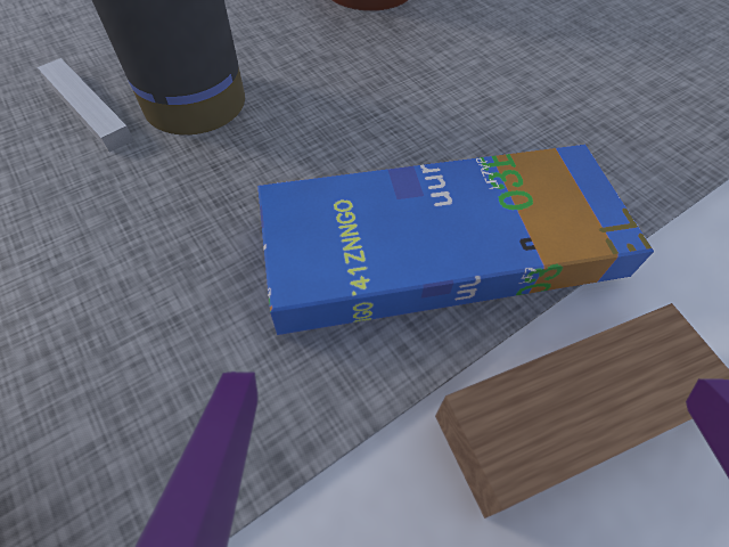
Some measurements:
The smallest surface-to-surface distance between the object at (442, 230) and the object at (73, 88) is 2.8 in.
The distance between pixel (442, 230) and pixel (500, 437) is 2.5 in.
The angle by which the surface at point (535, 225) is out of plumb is 90°.
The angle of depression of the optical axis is 57°.
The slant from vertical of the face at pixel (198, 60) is 0°.
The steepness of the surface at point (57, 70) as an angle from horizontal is 0°.
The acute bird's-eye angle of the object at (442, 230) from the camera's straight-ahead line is 77°.
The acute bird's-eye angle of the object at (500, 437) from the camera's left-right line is 22°.
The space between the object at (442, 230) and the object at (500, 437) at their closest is 0.7 in.
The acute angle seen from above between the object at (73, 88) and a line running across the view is 47°.
